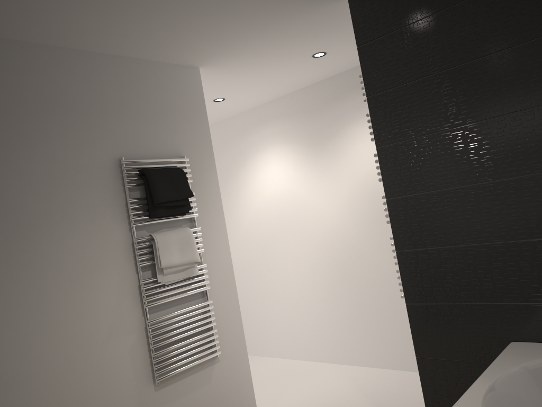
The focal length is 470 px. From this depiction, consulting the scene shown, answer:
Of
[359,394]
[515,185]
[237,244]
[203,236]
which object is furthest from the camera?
[237,244]

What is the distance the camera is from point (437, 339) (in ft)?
7.78

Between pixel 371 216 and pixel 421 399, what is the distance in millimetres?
1414

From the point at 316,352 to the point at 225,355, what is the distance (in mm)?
1654

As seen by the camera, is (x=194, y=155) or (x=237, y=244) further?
(x=237, y=244)

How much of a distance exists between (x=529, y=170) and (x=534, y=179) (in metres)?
0.04

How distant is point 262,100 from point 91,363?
2874mm

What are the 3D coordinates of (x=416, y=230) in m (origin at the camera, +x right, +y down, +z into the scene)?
(0.75, 0.22, 2.40)

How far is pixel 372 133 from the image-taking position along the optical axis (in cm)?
259

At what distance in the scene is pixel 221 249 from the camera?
10.3 feet

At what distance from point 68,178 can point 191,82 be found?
112 centimetres

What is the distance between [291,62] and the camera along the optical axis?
11.5 ft

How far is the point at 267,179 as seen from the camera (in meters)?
4.69

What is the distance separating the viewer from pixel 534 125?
2009mm

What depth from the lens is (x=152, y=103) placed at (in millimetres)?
2932

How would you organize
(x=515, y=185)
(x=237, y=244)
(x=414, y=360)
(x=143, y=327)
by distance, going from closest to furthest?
(x=515, y=185), (x=143, y=327), (x=414, y=360), (x=237, y=244)

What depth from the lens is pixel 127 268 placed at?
2.62 metres

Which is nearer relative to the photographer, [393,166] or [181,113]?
[393,166]

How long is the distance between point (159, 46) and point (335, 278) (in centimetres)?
251

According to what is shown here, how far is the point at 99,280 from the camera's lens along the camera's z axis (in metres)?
2.49

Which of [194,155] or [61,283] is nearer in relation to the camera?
[61,283]

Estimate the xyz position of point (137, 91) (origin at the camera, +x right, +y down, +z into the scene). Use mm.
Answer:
(-814, -591, 2870)

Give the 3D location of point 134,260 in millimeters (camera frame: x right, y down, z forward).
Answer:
(-774, 410, 2663)
